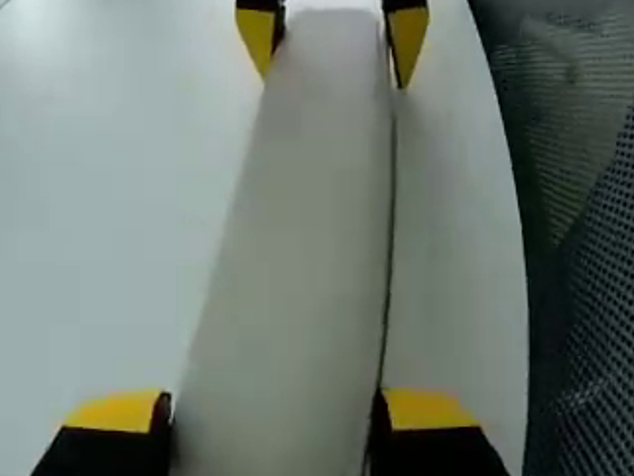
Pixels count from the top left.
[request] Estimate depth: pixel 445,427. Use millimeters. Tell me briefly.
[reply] 87 mm, roughly.
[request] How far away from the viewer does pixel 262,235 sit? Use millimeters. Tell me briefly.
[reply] 123 mm, roughly.
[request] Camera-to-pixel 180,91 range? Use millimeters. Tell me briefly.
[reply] Somewhere near 223 mm.
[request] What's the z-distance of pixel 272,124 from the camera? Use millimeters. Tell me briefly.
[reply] Roughly 149 mm from the viewpoint.
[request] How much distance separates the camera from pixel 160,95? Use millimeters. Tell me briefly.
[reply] Depth: 223 mm.
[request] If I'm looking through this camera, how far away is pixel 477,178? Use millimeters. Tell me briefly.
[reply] The camera is 177 mm from pixel 477,178.
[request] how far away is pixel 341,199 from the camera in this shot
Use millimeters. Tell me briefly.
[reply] That's 128 mm.
